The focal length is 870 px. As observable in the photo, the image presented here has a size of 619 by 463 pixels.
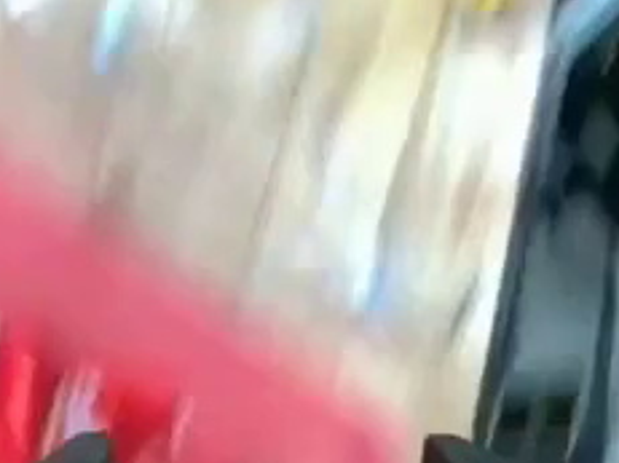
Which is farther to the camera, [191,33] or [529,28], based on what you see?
[529,28]

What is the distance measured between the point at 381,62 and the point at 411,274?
114 millimetres

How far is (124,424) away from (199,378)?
0.069m

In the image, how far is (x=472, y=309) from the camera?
1.529 ft

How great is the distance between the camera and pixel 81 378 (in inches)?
9.65

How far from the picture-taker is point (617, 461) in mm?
2375

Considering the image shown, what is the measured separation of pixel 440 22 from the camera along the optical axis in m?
0.530

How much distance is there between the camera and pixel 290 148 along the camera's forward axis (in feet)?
1.297

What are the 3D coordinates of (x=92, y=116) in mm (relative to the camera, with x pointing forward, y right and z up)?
(319, -80, 42)

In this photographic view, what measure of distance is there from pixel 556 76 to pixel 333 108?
0.833ft

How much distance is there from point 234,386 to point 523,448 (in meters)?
0.156

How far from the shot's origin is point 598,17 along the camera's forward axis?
0.652 m

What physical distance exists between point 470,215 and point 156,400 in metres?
0.273

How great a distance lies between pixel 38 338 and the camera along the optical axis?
245 mm

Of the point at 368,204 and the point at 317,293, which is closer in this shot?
the point at 317,293

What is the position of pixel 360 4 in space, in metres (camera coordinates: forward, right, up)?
(0.473, 0.024, 0.117)

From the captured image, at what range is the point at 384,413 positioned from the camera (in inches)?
15.26

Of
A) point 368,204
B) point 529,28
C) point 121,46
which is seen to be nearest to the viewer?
point 121,46

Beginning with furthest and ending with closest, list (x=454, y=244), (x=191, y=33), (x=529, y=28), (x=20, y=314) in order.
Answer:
(x=529, y=28) → (x=454, y=244) → (x=191, y=33) → (x=20, y=314)

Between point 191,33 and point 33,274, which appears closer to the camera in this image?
point 33,274

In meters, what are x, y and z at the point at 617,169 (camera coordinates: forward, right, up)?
(0.828, 0.272, 0.052)

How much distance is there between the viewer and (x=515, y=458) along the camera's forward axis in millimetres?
405

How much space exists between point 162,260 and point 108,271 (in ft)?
0.083
